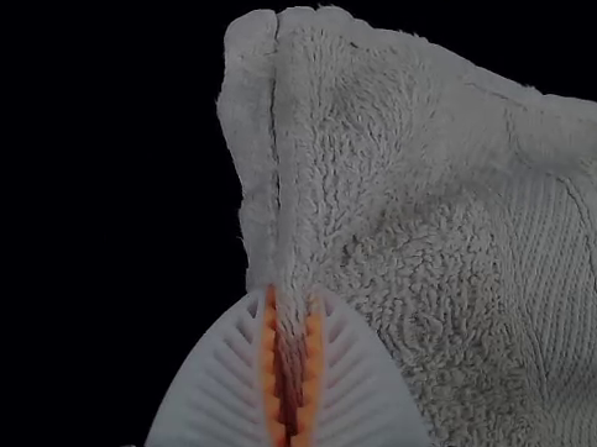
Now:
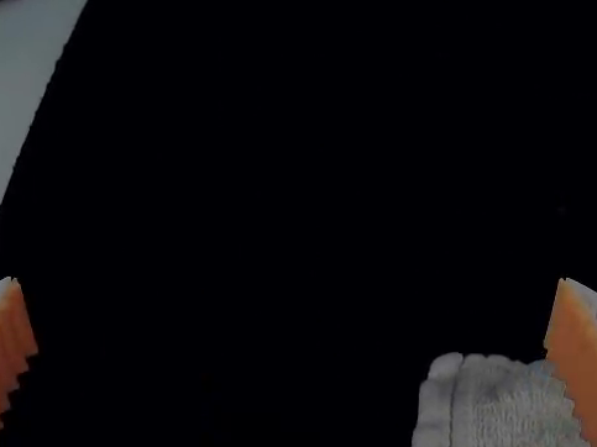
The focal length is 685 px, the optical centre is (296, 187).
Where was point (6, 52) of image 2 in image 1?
out of view
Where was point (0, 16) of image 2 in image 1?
out of view
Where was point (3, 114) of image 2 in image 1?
out of view
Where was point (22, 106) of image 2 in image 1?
out of view
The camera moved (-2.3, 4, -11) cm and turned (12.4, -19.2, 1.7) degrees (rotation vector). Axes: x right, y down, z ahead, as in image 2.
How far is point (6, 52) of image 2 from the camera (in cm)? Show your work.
In image 1: out of view, so can't triangulate
Estimated depth ≈ 58.9 cm
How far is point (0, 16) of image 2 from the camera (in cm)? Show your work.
In image 1: out of view, so can't triangulate
Estimated depth ≈ 66.4 cm
